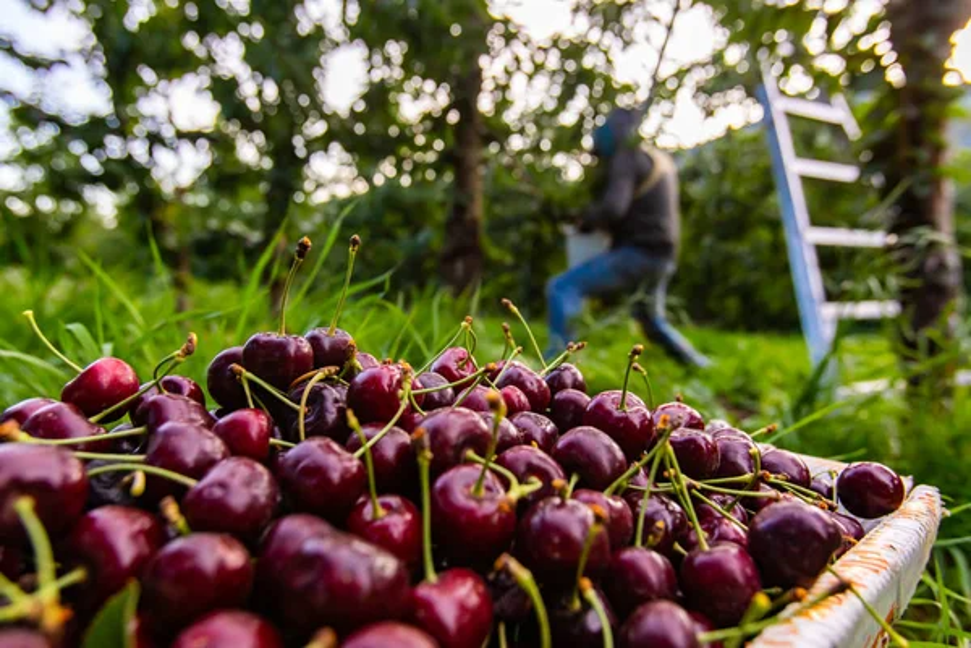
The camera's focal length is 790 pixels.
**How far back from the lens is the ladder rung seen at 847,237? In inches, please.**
172.5 inches.

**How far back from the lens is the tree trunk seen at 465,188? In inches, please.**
160.7 inches.

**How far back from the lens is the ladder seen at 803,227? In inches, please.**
169.9 inches.

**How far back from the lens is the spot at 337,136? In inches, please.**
145.5 inches.

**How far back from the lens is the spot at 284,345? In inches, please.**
62.7 inches.

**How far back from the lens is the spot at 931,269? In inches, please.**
126.9 inches.

